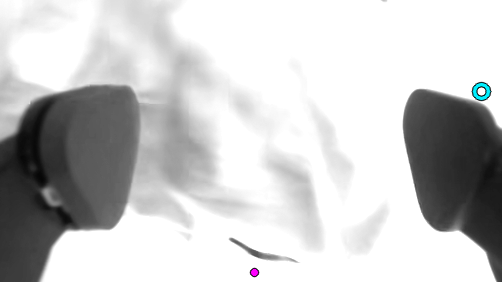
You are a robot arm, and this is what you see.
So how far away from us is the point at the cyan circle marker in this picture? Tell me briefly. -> 9.7 in or so.
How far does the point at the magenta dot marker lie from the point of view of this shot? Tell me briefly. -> I'd say 10.0 in.
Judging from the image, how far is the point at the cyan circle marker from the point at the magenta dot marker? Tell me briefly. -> The distance is about 8.6 in.
